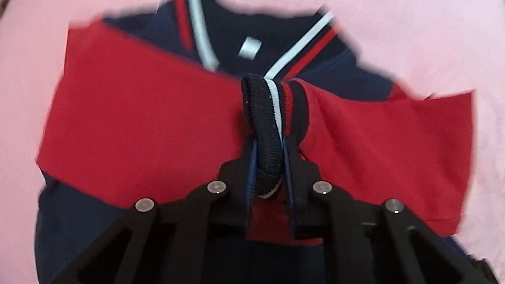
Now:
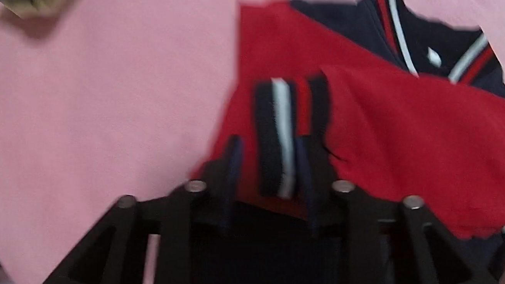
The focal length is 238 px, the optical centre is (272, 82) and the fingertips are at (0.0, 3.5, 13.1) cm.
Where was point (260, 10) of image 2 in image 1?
[82, 32]
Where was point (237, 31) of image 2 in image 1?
[65, 53]
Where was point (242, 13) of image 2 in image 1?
[68, 36]
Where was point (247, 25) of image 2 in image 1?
[71, 47]
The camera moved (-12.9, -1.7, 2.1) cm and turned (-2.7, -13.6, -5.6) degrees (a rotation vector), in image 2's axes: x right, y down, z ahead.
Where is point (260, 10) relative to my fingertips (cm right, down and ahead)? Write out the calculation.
Same point in image 1: (82, 32)
Lens distortion: too large to triangulate
Depth by eye ≈ 19.3 cm
Right of the camera ≈ -1.0 cm
Down from the camera ≈ -6.0 cm
Offset = (right, down, depth) − fingertips = (-1.0, -6.0, 19.3) − (0.0, 3.5, 13.1) = (-1.0, -9.5, 6.2) cm
Between the fingers? no
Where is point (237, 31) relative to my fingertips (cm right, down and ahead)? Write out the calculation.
Same point in image 1: (65, 53)
Lens distortion: too large to triangulate
Depth by eye ≈ 20.0 cm
Right of the camera = (x − centre x) × depth ÷ focal length = (237 − 272) × 20.0 ÷ 238 = -2.9 cm
Down from the camera = (y − centre y) × depth ÷ focal length = (31 − 82) × 20.0 ÷ 238 = -4.3 cm
Offset = (right, down, depth) − fingertips = (-2.9, -4.3, 20.0) − (0.0, 3.5, 13.1) = (-2.9, -7.8, 6.9) cm
Between the fingers? no
